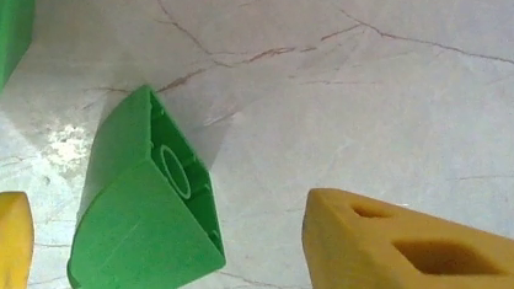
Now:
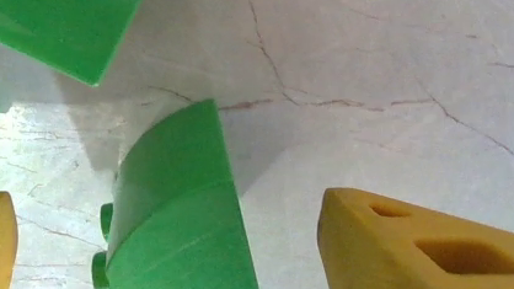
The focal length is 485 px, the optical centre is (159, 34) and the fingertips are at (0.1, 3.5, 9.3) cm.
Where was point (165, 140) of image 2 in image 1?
[108, 136]
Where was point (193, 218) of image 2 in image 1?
[129, 202]
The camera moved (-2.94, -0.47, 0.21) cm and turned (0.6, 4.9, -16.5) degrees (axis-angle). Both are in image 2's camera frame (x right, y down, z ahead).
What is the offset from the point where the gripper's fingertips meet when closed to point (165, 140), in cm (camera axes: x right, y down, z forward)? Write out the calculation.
Match in image 1: (108, 136)
Lens distortion: small
With the camera's turn undone = (108, 136) rotated by (-0.6, -4.9, 16.5) degrees = (38, 118)
Parallax in x = 38 − 165 = -127 px
Pixels from centre = 38 − 159 = -121 px
Depth = (focal length × move right − pixels from centre × move ahead) ÷ parallax = (485 × (-2.94) − (-121) × 0.21) ÷ (-127) = (-1425.9 − (-25.41)) ÷ (-127) = -1400.49 ÷ (-127) = 11.0 cm
Right of the camera = (x − centre x) × depth ÷ focal length = (165 − 159) × 11.0 ÷ 485 = 0.1 cm
Down from the camera = (y − centre y) × depth ÷ focal length = (140 − 34) × 11.0 ÷ 485 = 2.4 cm
Offset = (right, down, depth) − fingertips = (0.1, 2.4, 11.0) − (0.1, 3.5, 9.3) = (0.0, -1.1, 1.7) cm
Is that point where the fingertips would close? no
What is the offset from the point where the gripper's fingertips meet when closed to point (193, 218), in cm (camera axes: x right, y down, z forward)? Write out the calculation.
Match in image 1: (129, 202)
Lens distortion: small
With the camera's turn undone = (129, 202) rotated by (-0.6, -4.9, 16.5) degrees = (39, 188)
Parallax in x = 39 − 193 = -154 px
Pixels from centre = 39 − 159 = -120 px
Depth = (focal length × move right − pixels from centre × move ahead) ÷ parallax = (485 × (-2.94) − (-120) × 0.21) ÷ (-154) = (-1425.9 − (-25.2)) ÷ (-154) = -1400.7 ÷ (-154) = 9.1 cm
Right of the camera = (x − centre x) × depth ÷ focal length = (193 − 159) × 9.1 ÷ 485 = 0.6 cm
Down from the camera = (y − centre y) × depth ÷ focal length = (218 − 34) × 9.1 ÷ 485 = 3.5 cm
Offset = (right, down, depth) − fingertips = (0.6, 3.5, 9.1) − (0.1, 3.5, 9.3) = (0.5, 0.0, -0.2) cm
Is that point where the fingertips would close? yes
